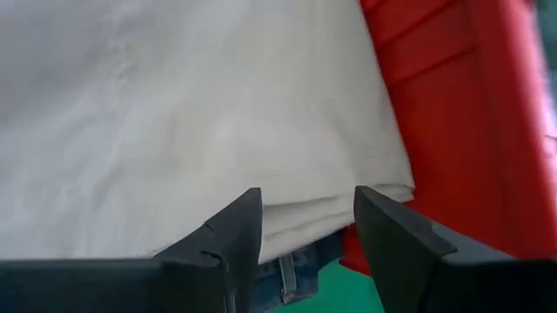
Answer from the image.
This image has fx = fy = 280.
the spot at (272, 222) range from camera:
17.8 cm
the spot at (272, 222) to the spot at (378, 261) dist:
10.0 cm
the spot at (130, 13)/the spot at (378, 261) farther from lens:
The spot at (130, 13)
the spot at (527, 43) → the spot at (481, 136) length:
4.5 cm
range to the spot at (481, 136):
14.4 cm
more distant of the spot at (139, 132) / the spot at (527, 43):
The spot at (139, 132)
